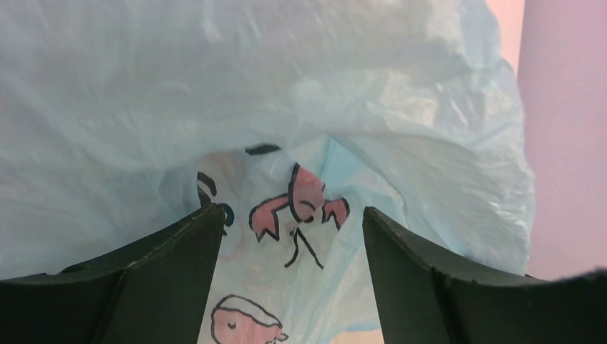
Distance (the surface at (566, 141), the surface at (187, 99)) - 69.2 cm
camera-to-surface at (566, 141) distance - 57.2 cm
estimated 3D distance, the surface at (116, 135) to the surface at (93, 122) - 1.1 cm
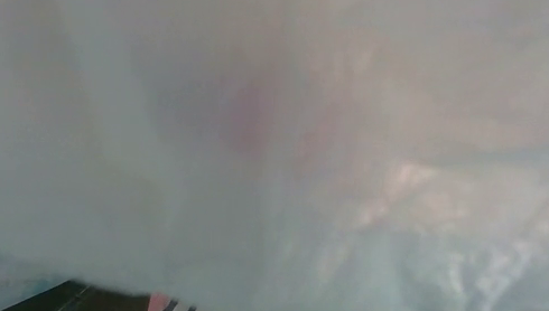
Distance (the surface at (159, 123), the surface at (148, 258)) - 3.8 cm
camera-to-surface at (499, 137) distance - 15.3 cm
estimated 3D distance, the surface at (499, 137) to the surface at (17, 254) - 14.5 cm
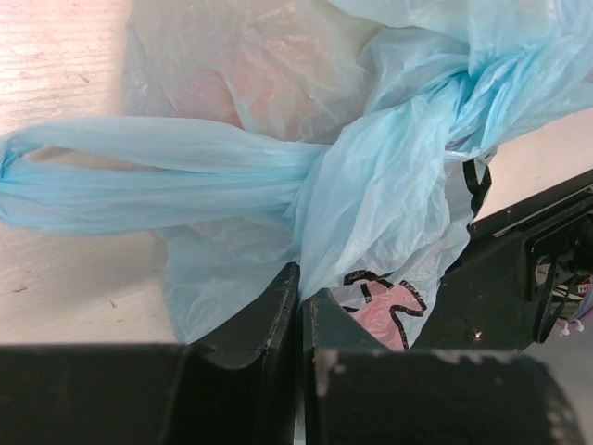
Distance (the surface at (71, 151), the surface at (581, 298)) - 53.5 cm
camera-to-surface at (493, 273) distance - 36.5 cm
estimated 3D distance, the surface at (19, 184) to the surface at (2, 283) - 4.5 cm
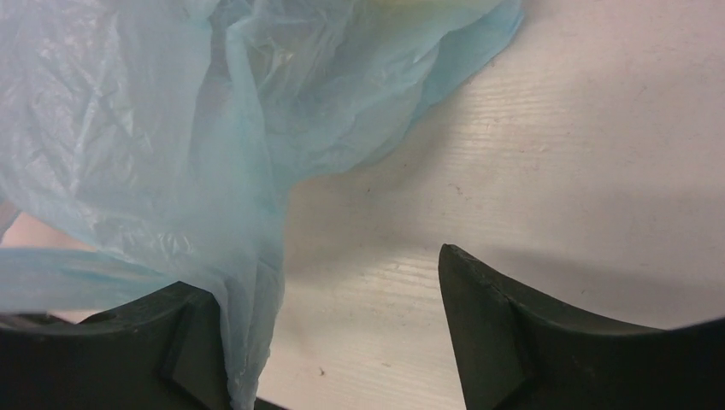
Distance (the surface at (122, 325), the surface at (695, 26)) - 22.6 cm
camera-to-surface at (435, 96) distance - 20.3 cm
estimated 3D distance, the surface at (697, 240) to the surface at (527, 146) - 8.2 cm
